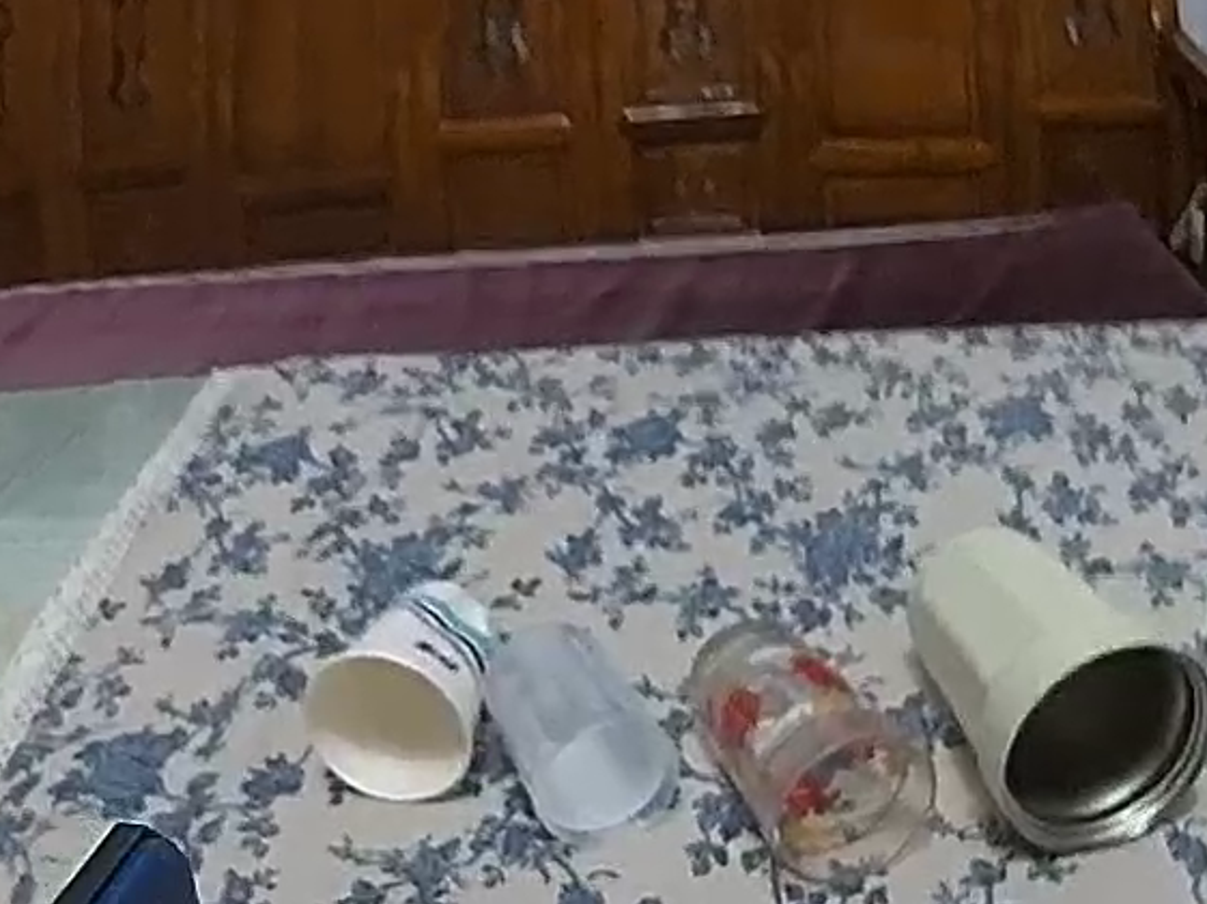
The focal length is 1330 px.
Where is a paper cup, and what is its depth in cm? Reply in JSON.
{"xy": [392, 717], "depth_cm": 51.1}
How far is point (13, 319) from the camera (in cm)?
143.1
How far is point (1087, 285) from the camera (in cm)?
133.7
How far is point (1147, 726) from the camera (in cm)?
49.8
